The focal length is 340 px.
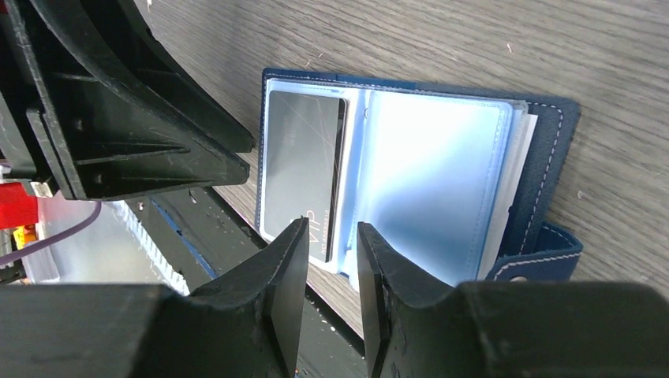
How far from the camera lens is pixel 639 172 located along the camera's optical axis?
10.5 centimetres

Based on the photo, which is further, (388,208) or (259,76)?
(259,76)

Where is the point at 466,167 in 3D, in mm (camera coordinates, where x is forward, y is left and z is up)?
(124, -48, 8)

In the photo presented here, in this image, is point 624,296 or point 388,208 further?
point 388,208

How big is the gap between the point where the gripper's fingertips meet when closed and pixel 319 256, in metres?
0.04

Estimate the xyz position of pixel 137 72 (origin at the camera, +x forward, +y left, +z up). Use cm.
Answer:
(17.3, 10.1, 6.0)

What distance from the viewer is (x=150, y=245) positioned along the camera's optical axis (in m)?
0.34

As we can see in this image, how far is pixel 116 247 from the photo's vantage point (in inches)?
16.25

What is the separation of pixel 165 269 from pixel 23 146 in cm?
21.4

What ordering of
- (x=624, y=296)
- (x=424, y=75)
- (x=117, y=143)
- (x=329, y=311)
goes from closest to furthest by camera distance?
(x=624, y=296) → (x=424, y=75) → (x=117, y=143) → (x=329, y=311)

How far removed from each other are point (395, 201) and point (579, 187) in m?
0.07

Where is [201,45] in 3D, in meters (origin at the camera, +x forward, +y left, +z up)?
(0.241, 0.096, 0.103)

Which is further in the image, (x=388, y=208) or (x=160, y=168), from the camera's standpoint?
(x=160, y=168)

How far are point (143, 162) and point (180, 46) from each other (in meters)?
0.13

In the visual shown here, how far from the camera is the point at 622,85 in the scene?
0.342 ft

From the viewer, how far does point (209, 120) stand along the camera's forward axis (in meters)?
0.20

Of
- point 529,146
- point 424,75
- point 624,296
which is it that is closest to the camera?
point 624,296

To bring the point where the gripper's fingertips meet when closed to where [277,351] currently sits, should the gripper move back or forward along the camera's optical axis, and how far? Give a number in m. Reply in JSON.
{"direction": "back", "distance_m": 0.070}

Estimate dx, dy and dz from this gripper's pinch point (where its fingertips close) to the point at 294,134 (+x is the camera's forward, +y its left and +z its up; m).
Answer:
(0.031, 0.019, 0.047)

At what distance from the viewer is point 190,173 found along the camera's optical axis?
0.18m

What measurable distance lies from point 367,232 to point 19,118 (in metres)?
0.15

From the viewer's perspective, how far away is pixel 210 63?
23.7cm

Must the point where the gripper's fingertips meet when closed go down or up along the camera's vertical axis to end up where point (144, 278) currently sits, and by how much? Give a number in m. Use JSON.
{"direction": "down", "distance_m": 0.079}

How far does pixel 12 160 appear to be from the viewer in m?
0.15

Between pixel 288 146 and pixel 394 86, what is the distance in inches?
2.60

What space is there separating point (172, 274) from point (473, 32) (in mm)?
317

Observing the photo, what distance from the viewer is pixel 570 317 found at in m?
0.03
